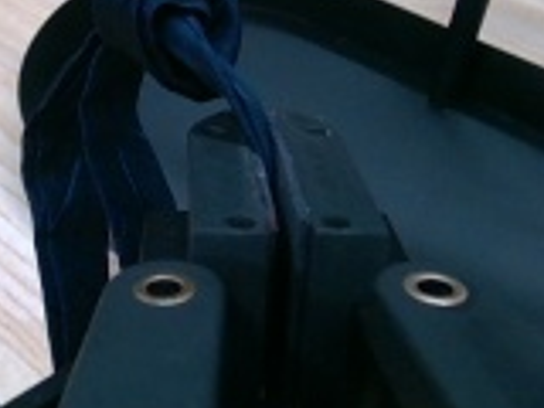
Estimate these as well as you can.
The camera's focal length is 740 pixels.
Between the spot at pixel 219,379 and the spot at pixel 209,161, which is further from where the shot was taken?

The spot at pixel 209,161

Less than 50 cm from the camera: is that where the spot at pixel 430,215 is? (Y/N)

Y

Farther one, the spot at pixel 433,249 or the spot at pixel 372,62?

The spot at pixel 372,62

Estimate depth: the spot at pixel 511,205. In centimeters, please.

Approximately 28.9 cm

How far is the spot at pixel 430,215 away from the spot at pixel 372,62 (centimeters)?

Approximately 8.4 cm

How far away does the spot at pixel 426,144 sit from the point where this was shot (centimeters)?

Approximately 30.6 cm

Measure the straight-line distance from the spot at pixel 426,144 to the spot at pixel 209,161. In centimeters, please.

Approximately 22.2 cm

